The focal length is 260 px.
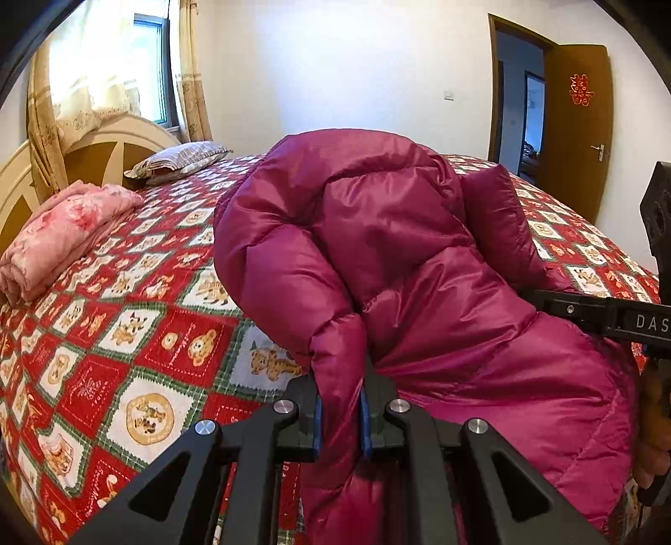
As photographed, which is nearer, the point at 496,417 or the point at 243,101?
the point at 496,417

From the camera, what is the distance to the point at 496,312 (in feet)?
0.351

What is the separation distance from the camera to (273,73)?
1.560 metres

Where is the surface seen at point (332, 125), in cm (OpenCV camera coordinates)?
(-4.6, -139.3, 188.4)

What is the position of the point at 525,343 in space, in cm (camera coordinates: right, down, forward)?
(8.5, 2.5, 9.3)

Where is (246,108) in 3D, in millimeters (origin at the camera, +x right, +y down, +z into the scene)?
(-808, -1587, 1759)

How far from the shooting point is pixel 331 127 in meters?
1.896

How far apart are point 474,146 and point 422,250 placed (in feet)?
8.180

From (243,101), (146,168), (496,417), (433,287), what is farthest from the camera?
(243,101)

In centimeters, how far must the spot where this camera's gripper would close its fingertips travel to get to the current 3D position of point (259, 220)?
8.3

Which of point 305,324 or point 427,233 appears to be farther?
point 427,233

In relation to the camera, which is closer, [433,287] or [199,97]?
[433,287]

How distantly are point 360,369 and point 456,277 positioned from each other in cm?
6.7

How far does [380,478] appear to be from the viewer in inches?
3.06

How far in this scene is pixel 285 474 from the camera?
0.135m

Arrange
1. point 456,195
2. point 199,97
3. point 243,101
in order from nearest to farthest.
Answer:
point 456,195 < point 199,97 < point 243,101

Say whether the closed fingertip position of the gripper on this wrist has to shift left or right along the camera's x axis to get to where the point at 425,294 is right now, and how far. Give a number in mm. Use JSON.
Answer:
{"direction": "right", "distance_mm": 43}

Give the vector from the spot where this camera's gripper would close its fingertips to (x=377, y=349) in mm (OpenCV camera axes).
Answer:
(19, -6, -9)

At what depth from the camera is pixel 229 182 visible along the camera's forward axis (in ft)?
2.489

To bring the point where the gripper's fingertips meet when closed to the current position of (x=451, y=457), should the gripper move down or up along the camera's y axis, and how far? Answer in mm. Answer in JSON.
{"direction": "down", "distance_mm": 19}

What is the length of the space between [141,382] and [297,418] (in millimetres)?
199

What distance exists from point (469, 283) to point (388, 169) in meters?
0.078

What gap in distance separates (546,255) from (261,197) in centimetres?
46.1

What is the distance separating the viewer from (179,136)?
1335 mm

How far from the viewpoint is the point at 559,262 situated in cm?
32.3

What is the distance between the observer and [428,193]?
135 mm

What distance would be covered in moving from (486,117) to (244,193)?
2.569 meters
